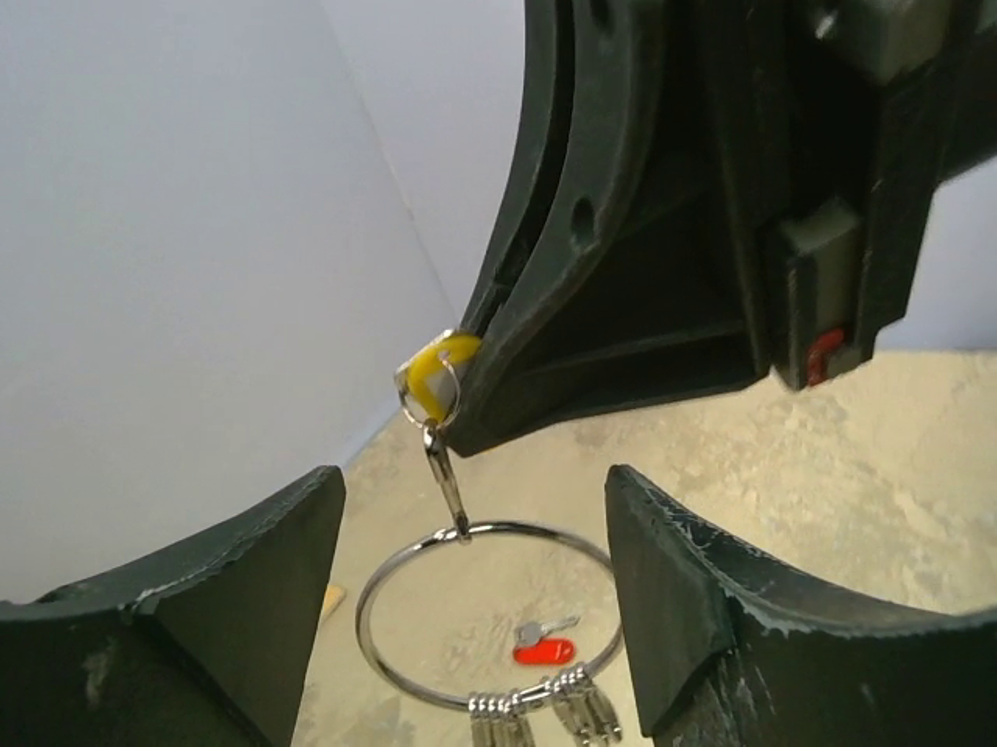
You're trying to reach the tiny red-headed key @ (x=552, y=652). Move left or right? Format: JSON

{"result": "right"}

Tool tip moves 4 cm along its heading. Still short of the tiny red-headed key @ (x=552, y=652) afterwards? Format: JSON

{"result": true}

